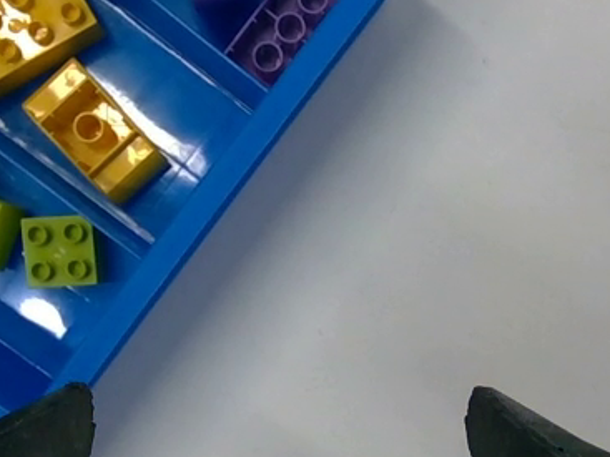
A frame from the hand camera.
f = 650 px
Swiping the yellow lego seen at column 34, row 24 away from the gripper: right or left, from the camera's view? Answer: left
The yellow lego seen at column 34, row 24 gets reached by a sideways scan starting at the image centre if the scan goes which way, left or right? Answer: left
